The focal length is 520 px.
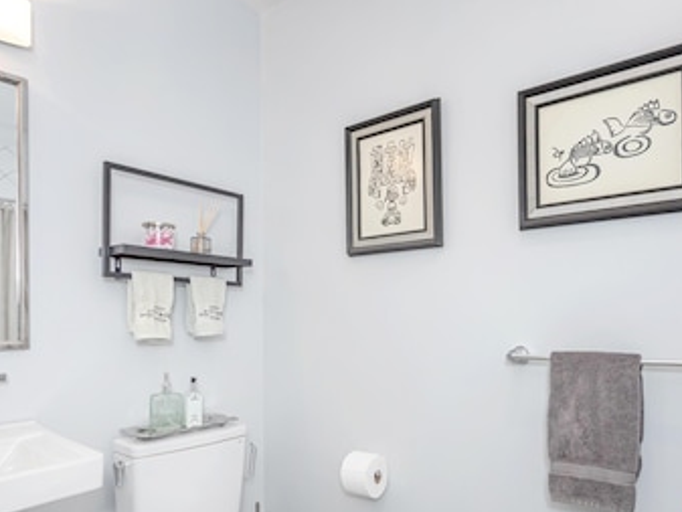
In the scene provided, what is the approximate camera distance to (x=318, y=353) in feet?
6.85

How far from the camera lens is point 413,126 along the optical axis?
1854 mm

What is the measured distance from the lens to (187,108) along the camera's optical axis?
7.08 ft

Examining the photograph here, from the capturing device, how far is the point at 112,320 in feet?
6.11

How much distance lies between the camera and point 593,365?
1.34m

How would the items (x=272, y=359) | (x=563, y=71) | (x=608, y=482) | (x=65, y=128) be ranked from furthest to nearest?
(x=272, y=359)
(x=65, y=128)
(x=563, y=71)
(x=608, y=482)

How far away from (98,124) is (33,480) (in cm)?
118

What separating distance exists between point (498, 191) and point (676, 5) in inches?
25.5

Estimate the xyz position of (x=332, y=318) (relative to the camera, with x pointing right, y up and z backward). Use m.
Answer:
(-0.02, -0.26, -2.05)

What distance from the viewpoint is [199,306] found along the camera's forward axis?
201cm

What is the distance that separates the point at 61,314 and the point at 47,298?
0.07 m

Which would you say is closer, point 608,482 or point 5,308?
point 608,482

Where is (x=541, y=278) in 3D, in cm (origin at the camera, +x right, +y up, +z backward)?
(60, -7, -151)

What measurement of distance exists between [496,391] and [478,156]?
29.7 inches

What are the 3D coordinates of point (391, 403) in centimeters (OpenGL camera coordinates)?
(19, -54, -183)

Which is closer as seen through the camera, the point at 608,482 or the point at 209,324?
the point at 608,482

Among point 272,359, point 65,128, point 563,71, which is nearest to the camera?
point 563,71

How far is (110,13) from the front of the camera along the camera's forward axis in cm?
198

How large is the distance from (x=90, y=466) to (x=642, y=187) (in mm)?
1609

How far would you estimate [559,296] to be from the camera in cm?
147

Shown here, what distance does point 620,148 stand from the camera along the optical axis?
138 cm

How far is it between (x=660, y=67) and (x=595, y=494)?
1.13m

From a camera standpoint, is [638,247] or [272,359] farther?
[272,359]
